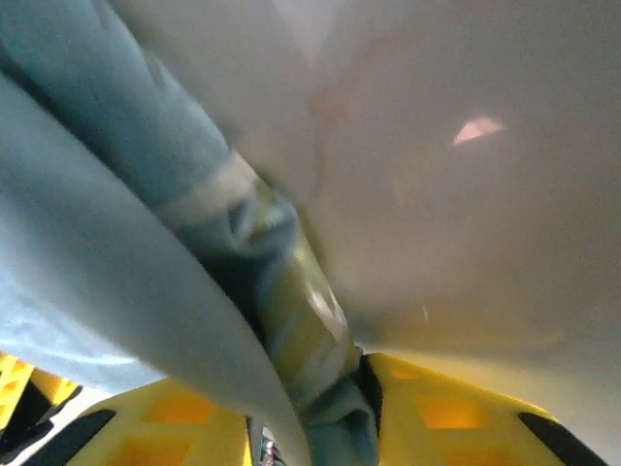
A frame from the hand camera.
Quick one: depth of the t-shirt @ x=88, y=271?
about 2.4in
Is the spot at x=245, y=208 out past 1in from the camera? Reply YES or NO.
YES
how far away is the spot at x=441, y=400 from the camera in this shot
about 2.8in
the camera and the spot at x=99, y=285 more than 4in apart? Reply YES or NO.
NO
